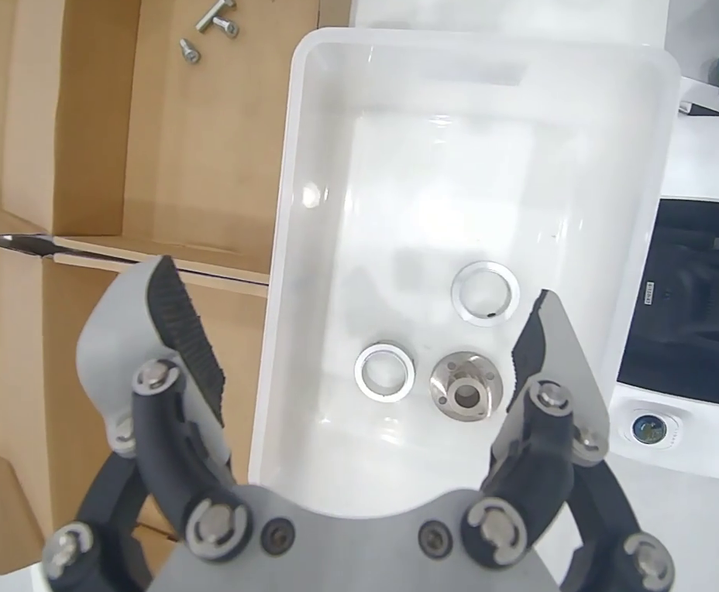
- What's the depth of the spot at pixel (535, 139) in this frame in cm? Tell me briefly.
- About 26.6 centimetres.
- What distance separates the flanged metal hub at (464, 390) from the camera in cm? Answer in a sentence.
- Its depth is about 28.9 centimetres.
- Depth of the spot at pixel (434, 278) from the viewer in cm? Answer in a sentence.
- It's roughly 29.7 centimetres from the lens.
- Of the spot at pixel (435, 404) and the spot at pixel (674, 200), which sits deeper in the scene? Answer in a sentence.
- The spot at pixel (674, 200) is the more distant one.
- The spot at pixel (617, 317) and the spot at pixel (541, 183): which is further from the camera? Tell me briefly.
- Probably the spot at pixel (541, 183).
- Estimate how far from the lens the spot at pixel (593, 200) is. Answer in cm. Tell me briefly.
- About 26.3 centimetres.
